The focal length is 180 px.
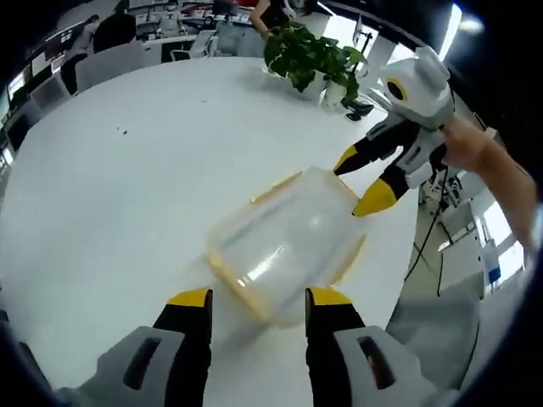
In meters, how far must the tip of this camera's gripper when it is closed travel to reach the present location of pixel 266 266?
0.085

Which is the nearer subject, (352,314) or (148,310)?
(352,314)

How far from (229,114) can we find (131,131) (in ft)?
0.726

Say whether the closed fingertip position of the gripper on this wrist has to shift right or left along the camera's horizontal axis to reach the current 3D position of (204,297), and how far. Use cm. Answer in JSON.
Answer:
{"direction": "left", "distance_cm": 3.3}

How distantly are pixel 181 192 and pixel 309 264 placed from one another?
7.73 inches

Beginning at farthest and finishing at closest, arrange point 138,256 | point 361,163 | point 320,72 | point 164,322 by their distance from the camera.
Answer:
point 320,72 → point 361,163 → point 138,256 → point 164,322

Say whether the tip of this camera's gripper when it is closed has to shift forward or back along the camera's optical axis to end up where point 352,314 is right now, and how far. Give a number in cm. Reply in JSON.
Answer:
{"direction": "back", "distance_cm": 5.3}

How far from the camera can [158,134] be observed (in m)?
0.276

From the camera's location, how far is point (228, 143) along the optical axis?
12.04 inches

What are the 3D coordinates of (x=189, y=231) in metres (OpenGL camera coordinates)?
(-0.093, -0.032, -0.202)

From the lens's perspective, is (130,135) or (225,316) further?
(130,135)

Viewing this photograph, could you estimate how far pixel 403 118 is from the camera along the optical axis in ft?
0.500

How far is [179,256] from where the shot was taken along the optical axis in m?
0.182

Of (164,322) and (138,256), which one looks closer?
(164,322)

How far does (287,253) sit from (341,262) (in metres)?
0.087

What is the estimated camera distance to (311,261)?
225 mm

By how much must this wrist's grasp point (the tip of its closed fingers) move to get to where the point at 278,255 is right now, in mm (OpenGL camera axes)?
(18, -12, -93)

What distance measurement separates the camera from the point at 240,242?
0.214 meters

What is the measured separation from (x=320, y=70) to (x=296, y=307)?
2.139 ft

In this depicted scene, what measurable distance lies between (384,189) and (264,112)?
361 millimetres

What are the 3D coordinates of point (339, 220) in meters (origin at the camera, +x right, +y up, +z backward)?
(0.121, -0.024, -0.279)

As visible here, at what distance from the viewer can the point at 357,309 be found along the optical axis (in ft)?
0.658

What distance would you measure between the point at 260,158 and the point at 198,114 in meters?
0.187

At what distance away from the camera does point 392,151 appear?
0.188 meters

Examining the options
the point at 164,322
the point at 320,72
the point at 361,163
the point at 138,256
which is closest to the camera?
the point at 164,322

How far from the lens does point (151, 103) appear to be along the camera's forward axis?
1.082ft

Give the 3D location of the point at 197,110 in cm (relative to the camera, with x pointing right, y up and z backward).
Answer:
(-15.7, 21.5, -34.7)
